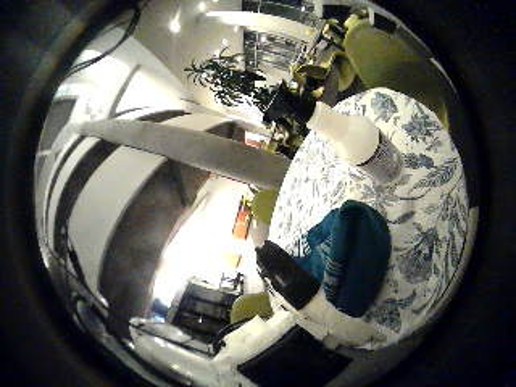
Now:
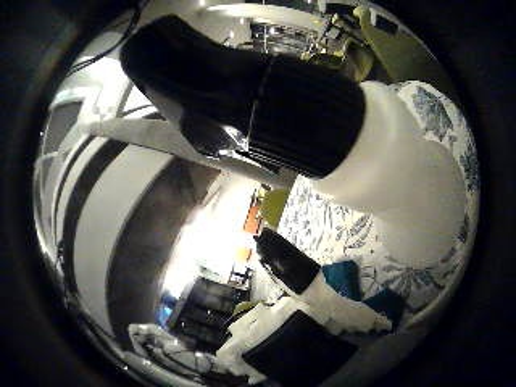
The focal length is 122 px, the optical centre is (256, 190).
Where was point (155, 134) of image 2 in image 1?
[149, 136]
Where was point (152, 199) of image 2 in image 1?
[144, 198]
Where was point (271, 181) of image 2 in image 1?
[260, 182]
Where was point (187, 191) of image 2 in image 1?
[178, 193]
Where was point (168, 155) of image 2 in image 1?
[160, 157]
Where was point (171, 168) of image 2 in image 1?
[163, 169]
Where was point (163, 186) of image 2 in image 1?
[155, 187]
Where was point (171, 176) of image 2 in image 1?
[163, 177]
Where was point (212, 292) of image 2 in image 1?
[203, 298]
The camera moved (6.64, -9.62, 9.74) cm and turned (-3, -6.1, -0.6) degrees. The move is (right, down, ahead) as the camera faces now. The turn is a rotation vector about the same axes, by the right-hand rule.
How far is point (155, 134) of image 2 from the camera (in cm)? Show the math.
Same point in image 1: (149, 136)
Lens distortion: too large to triangulate
Depth by eye ≈ 170.0 cm
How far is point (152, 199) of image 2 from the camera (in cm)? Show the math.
Same point in image 1: (144, 198)
Lens distortion: too large to triangulate
Depth by eye ≈ 158.7 cm
